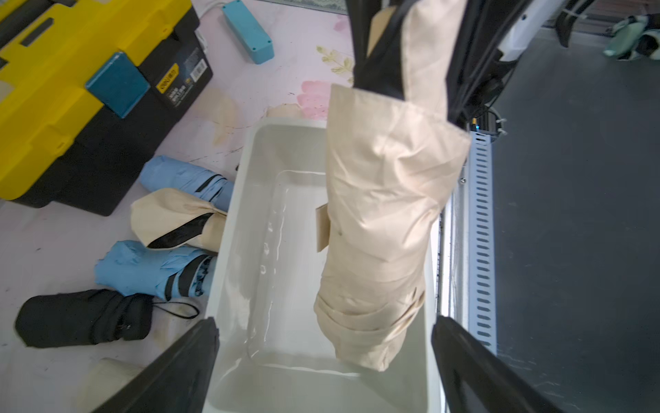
Input: From fingertips to the fabric at pixel 397,151, what's the distance, in cm?
Output: 7.3
